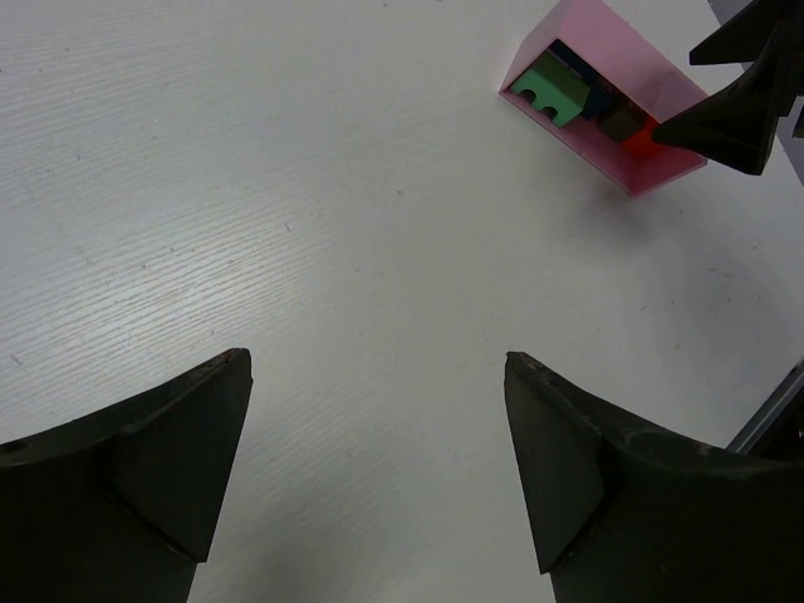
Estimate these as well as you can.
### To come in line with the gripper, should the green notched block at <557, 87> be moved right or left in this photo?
Left.

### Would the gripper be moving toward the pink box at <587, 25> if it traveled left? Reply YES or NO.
NO.

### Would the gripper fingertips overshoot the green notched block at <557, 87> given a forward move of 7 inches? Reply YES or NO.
NO.

